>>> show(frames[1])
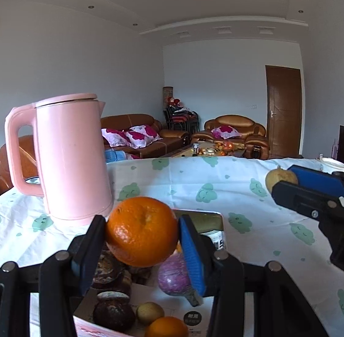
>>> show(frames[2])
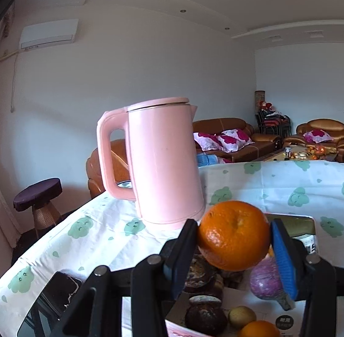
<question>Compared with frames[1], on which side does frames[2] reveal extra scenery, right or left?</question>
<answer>left</answer>
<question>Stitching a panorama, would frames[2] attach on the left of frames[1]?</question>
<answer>yes</answer>
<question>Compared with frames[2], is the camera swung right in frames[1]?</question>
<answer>yes</answer>
